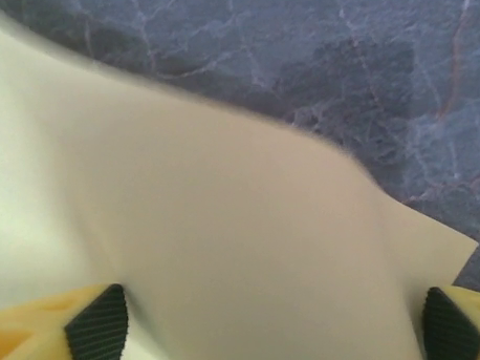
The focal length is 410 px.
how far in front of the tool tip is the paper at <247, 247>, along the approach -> roughly 0.8 centimeters
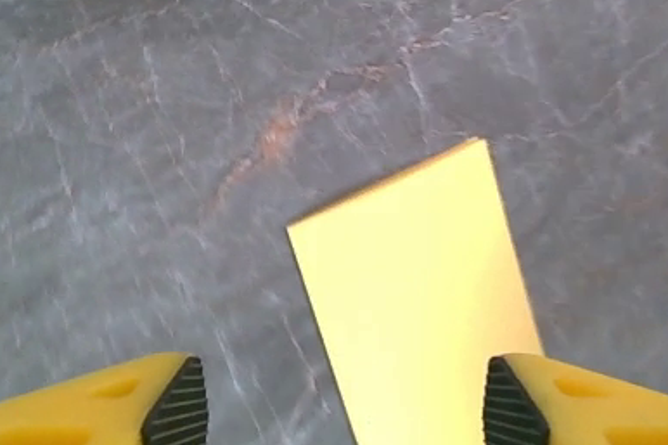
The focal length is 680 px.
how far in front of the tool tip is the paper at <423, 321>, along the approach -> roughly 11.3 centimeters
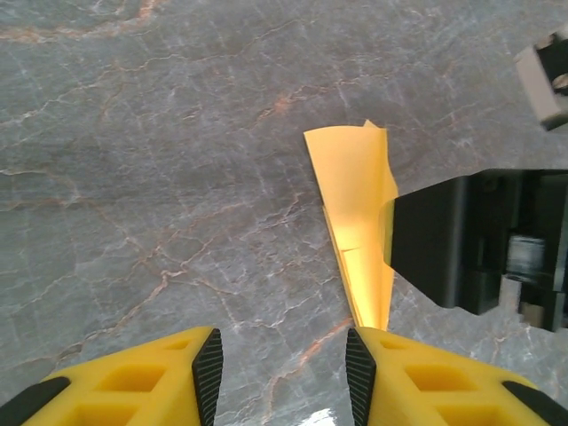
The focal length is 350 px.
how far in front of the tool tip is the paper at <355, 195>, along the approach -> roughly 18.6 centimeters
